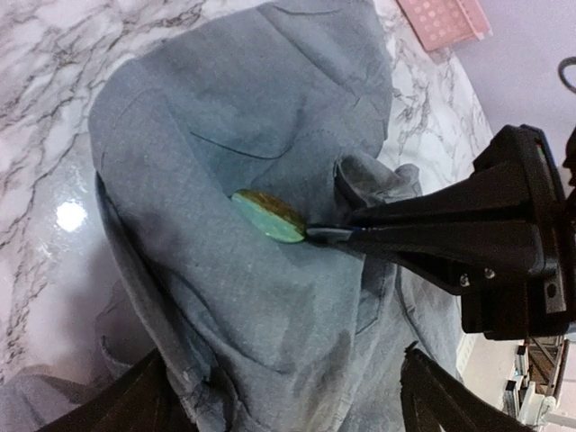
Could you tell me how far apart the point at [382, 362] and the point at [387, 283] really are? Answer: approx. 9.0 centimetres
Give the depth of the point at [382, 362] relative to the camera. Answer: approx. 24.3 centimetres
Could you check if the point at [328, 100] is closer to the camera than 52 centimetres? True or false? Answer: true
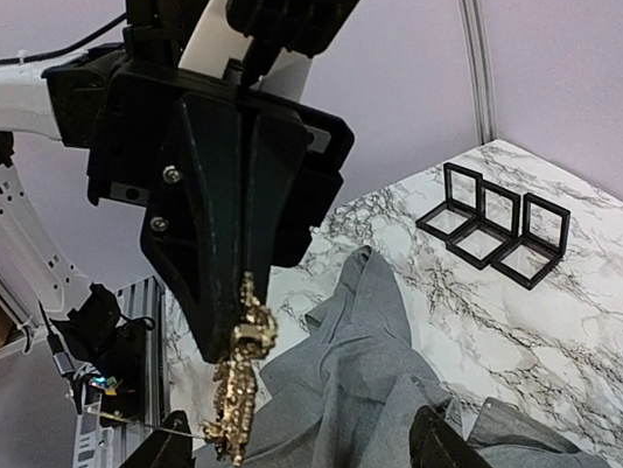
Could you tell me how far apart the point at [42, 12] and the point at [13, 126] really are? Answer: approx. 34.0 centimetres
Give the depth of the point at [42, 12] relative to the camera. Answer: approx. 42.4 centimetres
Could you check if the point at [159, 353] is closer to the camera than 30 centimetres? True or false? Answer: false
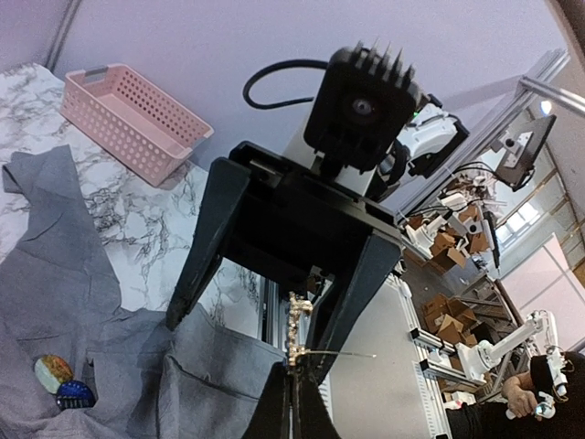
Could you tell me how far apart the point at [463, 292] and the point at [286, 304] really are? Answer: approx. 389.2 centimetres
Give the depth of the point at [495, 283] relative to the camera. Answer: approx. 270.9 centimetres
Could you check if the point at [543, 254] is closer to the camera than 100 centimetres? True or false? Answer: false
